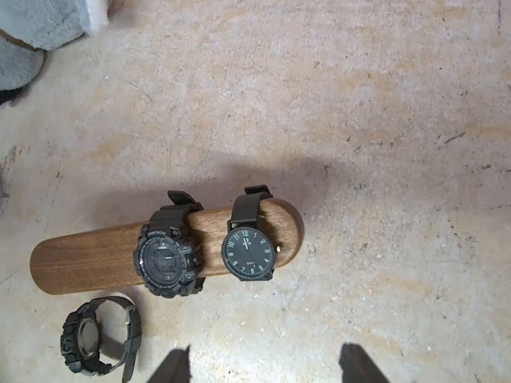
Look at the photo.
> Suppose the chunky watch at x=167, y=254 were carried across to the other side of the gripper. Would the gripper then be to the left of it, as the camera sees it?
yes
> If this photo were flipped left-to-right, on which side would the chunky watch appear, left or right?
right
